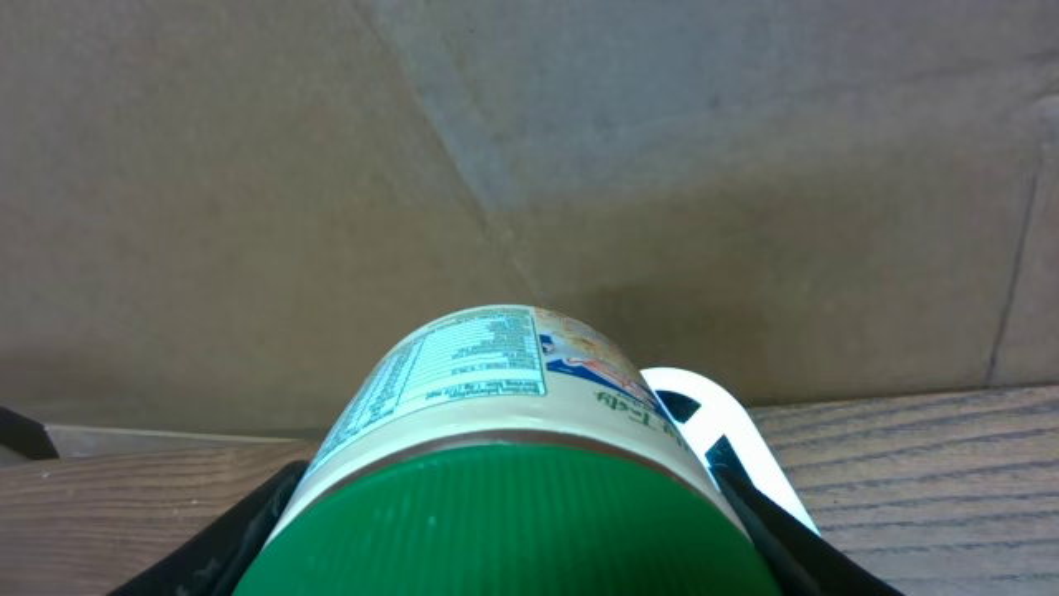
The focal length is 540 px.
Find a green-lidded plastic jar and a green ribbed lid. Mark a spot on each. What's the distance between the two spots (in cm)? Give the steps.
Green-lidded plastic jar: pixel (517, 489), depth ≈ 5.6 cm
Green ribbed lid: pixel (487, 519), depth ≈ 5.3 cm
Offset across the image ≈ 0.4 cm
Depth offset = 5.6 − 5.3 = 0.3 cm
Total distance = √(offset across the image² + depth offset²) = √(0.4² + 0.3²) = 0.5 cm
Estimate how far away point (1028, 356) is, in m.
0.176
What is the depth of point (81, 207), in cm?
21.1
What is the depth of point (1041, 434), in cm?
17.1
